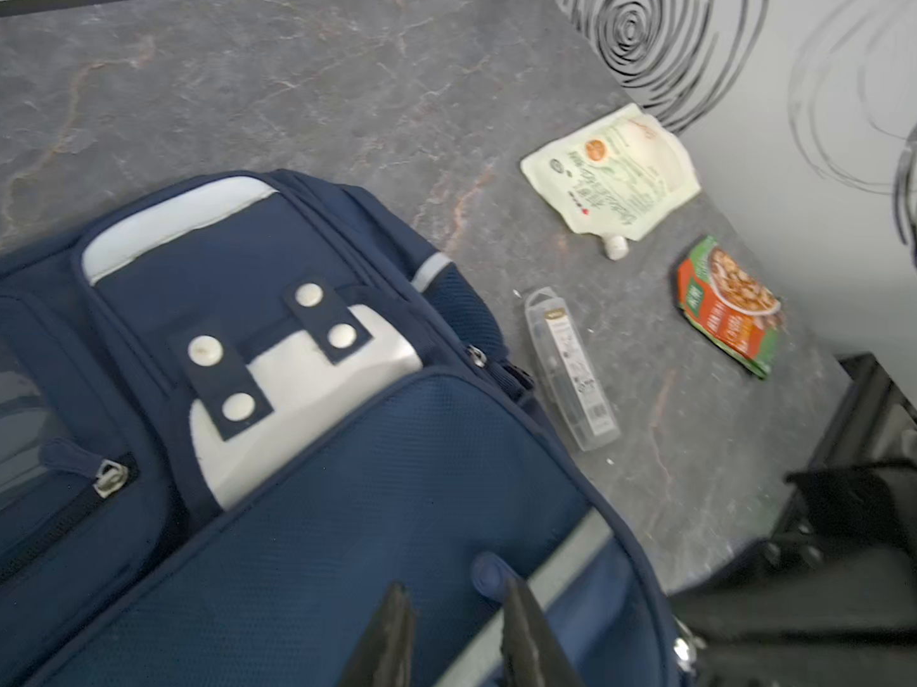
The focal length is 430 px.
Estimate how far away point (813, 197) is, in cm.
52.4
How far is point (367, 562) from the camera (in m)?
0.168
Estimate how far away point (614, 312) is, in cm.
43.3
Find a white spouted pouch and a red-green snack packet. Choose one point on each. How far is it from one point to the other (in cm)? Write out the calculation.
White spouted pouch: at (613, 174), depth ≈ 48.9 cm
Red-green snack packet: at (727, 304), depth ≈ 48.5 cm
Difference in the image plane ≈ 19.1 cm
Depth difference = 48.9 − 48.5 = 0.4 cm
Straight-line distance = √(difference in the image plane² + depth difference²) = √(19.1² + 0.4²) = 19.1 cm
